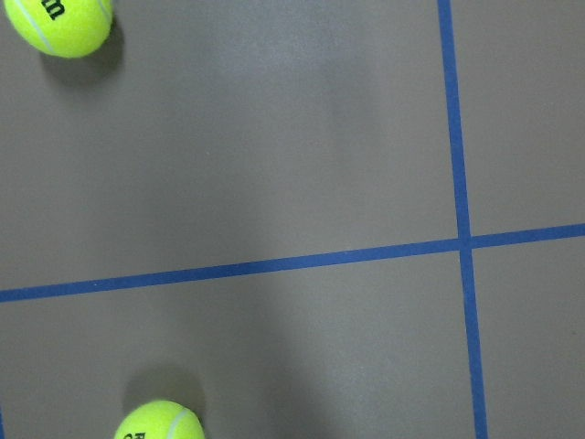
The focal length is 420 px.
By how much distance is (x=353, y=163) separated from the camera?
33.6 centimetres

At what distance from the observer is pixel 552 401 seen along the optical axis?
1.125ft

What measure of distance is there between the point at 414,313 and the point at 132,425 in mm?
225

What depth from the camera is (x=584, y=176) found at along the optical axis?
0.334m

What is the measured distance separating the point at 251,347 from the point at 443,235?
180 millimetres

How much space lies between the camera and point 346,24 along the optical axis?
330 millimetres

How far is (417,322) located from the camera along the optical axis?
342mm

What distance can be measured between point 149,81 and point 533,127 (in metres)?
0.306

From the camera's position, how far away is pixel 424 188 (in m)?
0.336

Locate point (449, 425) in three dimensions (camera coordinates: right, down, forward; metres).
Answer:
(0.129, 0.171, 0.346)

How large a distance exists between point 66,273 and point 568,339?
411 mm

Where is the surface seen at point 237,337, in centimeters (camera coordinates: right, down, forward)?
(-4.5, 9.8, 34.5)

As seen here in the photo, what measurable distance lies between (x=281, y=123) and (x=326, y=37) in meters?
0.075

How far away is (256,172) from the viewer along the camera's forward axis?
1.108ft

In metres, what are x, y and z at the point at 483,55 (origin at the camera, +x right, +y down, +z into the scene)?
(0.150, -0.127, 0.330)

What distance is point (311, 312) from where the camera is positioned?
13.50 inches

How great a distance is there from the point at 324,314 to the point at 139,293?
0.499 ft

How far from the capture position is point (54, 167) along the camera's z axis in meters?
0.340
